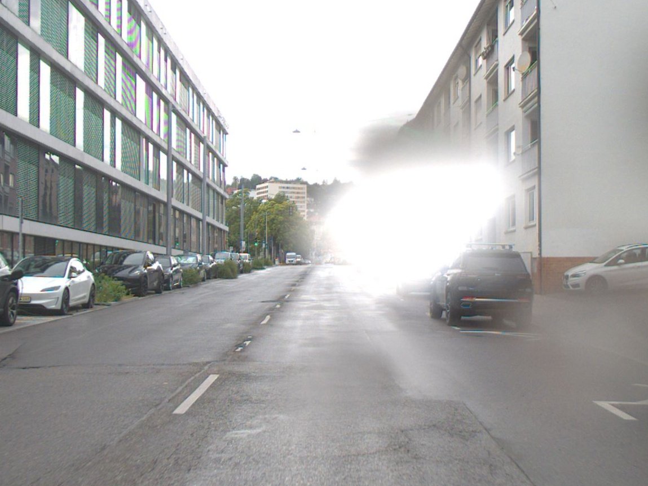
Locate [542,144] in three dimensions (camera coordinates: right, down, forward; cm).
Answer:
(785, -337, 3277)

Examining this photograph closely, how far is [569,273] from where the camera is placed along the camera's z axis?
106 feet

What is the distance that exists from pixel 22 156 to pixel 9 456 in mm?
29669

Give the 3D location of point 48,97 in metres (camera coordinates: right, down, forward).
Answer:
(-11.69, -5.89, 38.66)

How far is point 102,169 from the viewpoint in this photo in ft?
153

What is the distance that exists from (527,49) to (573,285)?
396 inches

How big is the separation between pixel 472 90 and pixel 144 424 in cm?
4163

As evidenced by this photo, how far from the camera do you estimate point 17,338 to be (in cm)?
1860

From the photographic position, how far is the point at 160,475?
22.9 ft

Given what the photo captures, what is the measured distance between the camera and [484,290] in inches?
816

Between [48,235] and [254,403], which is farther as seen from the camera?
[48,235]

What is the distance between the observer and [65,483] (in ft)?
22.0

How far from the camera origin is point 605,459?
7740 millimetres

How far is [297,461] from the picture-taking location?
7.43 m

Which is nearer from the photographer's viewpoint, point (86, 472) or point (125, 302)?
point (86, 472)

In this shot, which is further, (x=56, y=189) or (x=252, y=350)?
(x=56, y=189)

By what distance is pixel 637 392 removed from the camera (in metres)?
11.5

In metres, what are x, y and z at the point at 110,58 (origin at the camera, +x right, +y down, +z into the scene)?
(-11.65, -9.58, 49.70)

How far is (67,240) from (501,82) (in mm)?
20377

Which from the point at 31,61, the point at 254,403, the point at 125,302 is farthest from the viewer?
the point at 31,61

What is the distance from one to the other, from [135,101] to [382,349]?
142ft

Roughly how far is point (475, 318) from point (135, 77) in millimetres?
39873

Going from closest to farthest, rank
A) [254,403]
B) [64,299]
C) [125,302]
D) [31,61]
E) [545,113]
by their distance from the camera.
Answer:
1. [254,403]
2. [64,299]
3. [125,302]
4. [545,113]
5. [31,61]
